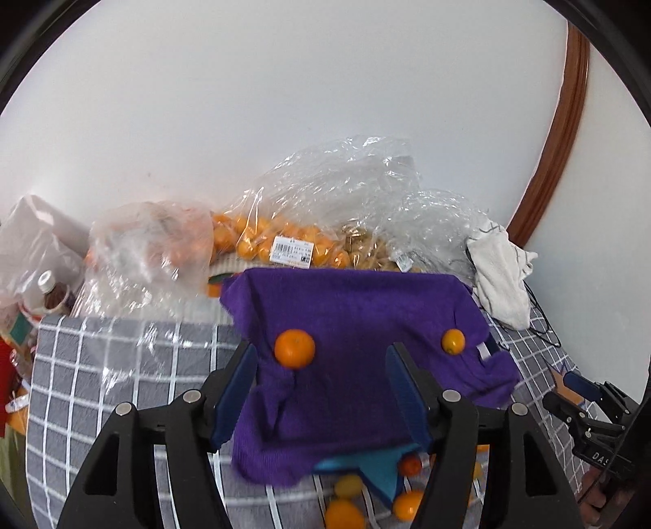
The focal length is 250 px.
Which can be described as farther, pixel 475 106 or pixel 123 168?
pixel 475 106

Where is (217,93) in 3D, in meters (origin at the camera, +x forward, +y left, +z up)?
(0.257, 0.148, 0.269)

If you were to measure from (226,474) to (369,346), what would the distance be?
208 mm

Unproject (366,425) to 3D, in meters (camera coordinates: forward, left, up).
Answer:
(0.213, -0.044, -0.138)

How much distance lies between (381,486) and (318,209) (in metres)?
0.372

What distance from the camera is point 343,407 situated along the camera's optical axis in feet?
0.728

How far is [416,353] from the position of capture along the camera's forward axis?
288 millimetres

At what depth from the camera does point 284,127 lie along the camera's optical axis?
320 mm

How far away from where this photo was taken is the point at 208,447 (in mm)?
57

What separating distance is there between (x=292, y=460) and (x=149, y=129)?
451 mm

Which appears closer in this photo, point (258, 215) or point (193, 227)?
point (193, 227)

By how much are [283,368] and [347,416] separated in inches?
3.09

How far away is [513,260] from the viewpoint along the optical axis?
1.184ft

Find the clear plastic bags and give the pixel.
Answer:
(345, 183)

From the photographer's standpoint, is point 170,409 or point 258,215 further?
point 258,215

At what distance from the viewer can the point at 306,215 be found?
0.372 metres

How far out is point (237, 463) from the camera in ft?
0.524

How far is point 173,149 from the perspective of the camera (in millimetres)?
294
